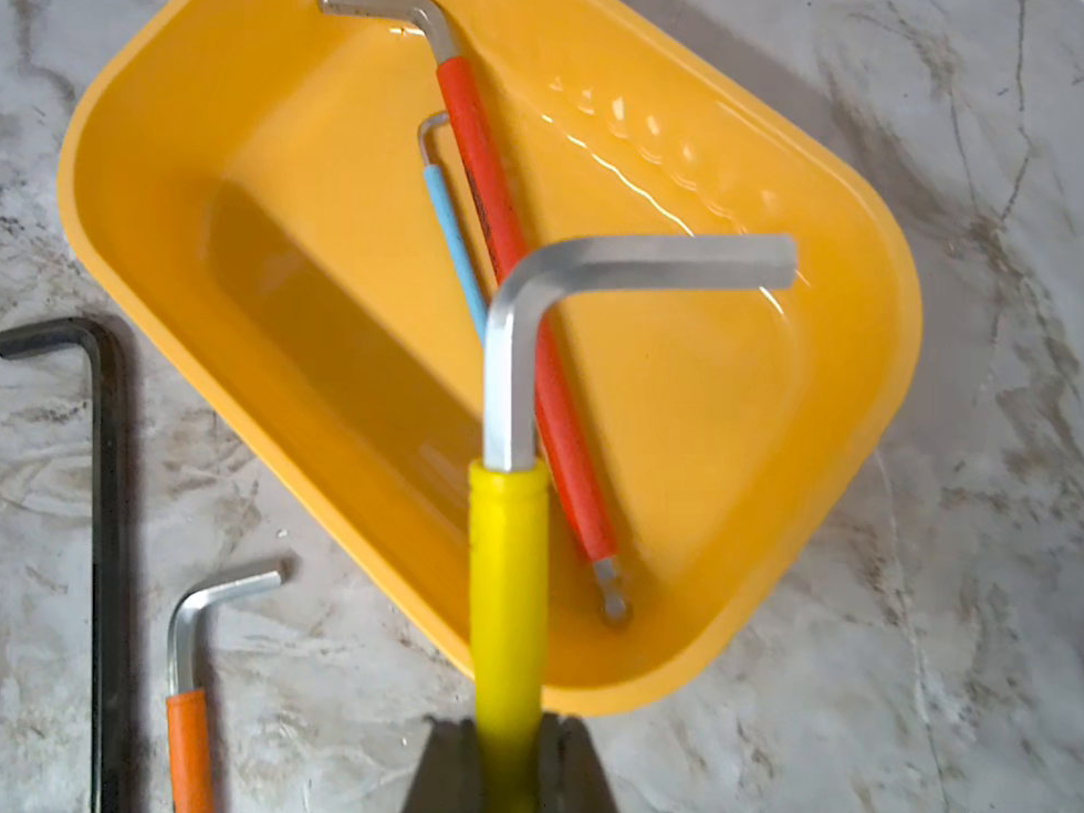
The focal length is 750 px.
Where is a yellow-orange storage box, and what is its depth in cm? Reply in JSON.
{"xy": [202, 10], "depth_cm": 24.9}
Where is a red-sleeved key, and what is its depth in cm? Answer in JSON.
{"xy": [504, 215], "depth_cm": 26.7}
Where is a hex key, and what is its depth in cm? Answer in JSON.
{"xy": [509, 572], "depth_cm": 8.6}
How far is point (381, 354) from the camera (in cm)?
27.1
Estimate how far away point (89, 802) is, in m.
0.243
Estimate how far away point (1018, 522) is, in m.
0.239
